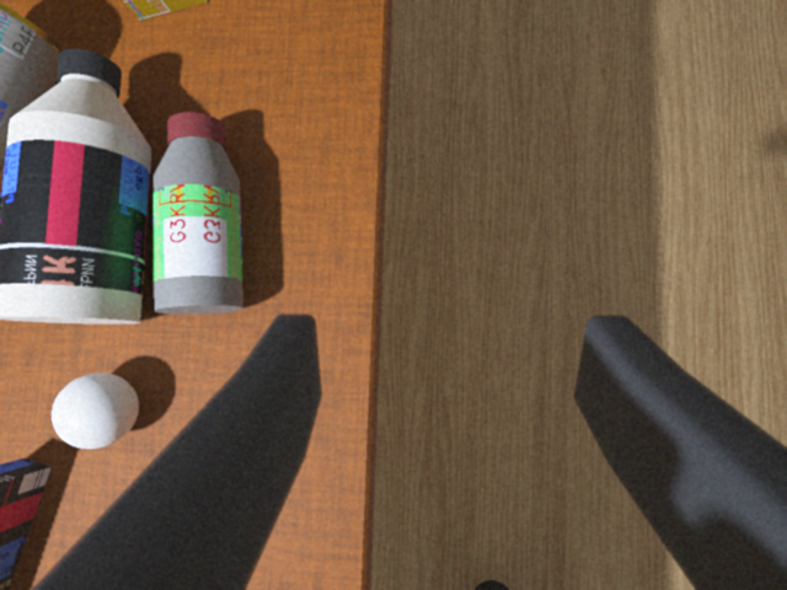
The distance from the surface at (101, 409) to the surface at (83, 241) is 3 inches.
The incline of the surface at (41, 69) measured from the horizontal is 84°.
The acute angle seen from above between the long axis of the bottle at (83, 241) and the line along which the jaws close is 90°.
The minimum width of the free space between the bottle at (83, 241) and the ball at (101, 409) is 1 inch.
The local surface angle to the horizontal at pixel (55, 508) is 0°.
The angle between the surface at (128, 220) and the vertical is 9°.
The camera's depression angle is 82°.
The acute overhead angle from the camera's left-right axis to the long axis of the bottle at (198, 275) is 86°.
